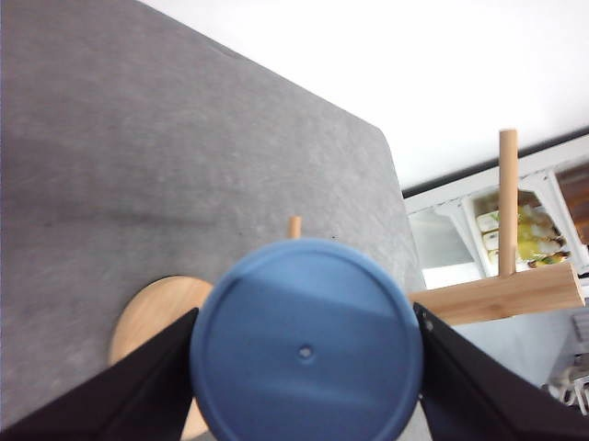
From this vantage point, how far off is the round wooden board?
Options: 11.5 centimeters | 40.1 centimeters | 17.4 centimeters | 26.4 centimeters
40.1 centimeters
